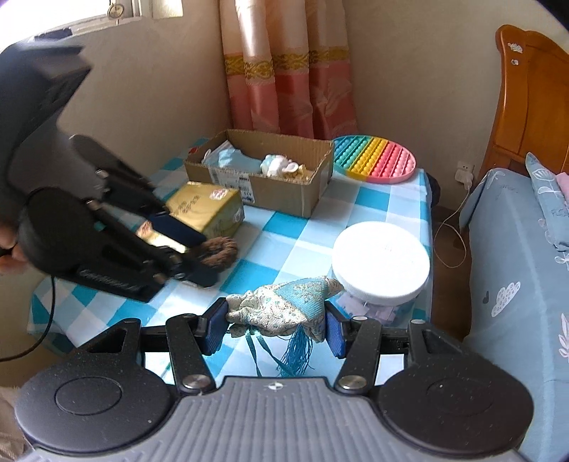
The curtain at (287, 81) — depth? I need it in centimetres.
around 62.3 centimetres
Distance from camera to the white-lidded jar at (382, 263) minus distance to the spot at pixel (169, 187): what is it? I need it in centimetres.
around -26.4 centimetres
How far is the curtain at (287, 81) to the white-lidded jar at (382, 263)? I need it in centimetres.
around 61.0 centimetres
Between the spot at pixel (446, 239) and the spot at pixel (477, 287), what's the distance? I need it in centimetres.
around 42.3 centimetres
